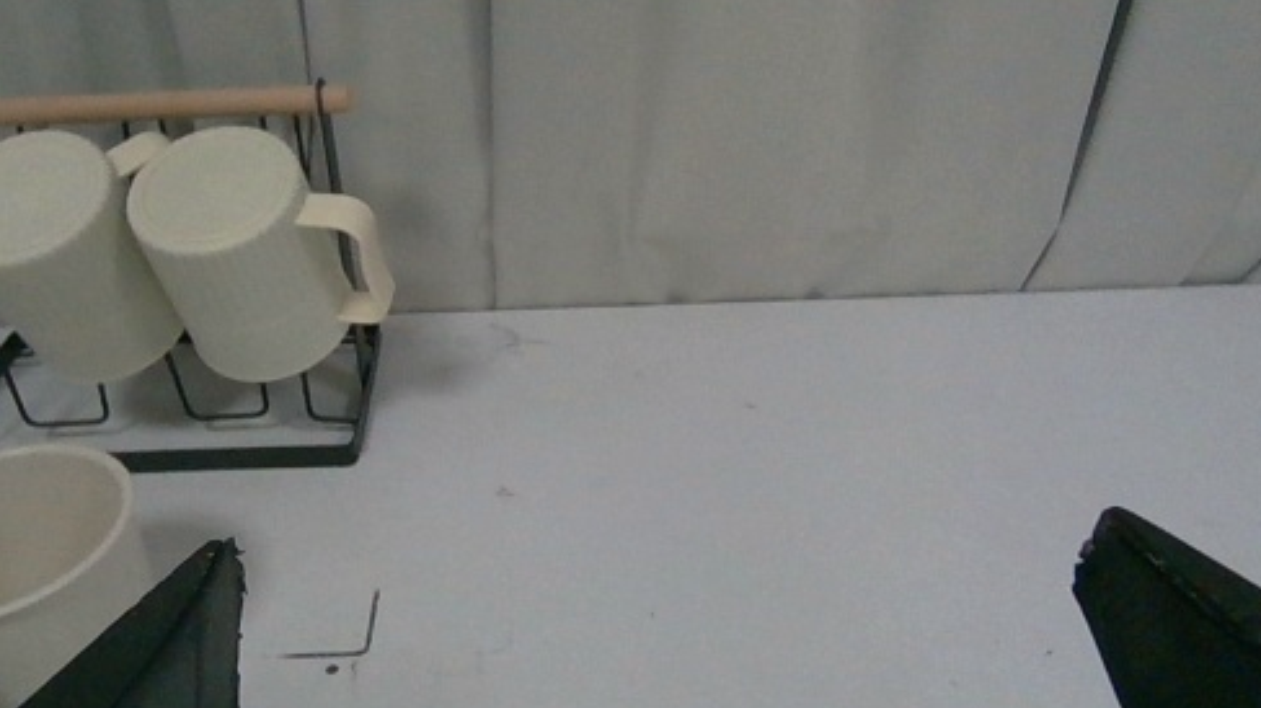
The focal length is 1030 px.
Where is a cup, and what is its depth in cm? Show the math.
Pixel: (233, 231)
Edges: (201, 130), (324, 354)
Span in pixels = sqrt((324 - 201)^2 + (354 - 130)^2) = 256 px
Actual span: about 11.5 cm
Depth = focal length * actual span / span in pixels = 1030 * 11.5 / 256 = 46.3 cm
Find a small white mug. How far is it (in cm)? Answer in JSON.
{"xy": [9, 559], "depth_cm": 39.9}
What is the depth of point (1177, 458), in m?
0.520
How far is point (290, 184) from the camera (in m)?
0.434
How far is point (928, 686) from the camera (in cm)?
40.2
